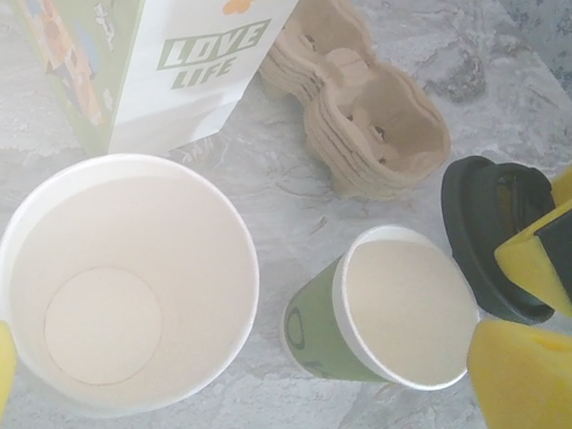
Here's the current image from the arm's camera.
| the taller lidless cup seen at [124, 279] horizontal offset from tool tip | left by 64 mm |
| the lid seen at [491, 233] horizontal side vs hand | right |
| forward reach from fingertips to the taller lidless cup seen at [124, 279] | 136 mm |
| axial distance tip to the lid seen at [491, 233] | 110 mm |
